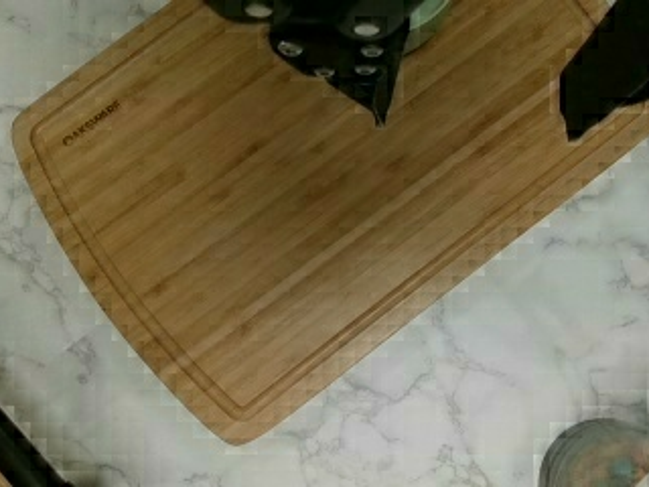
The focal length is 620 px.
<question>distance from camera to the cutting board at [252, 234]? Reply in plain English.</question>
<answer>I'd estimate 45.3 cm.</answer>
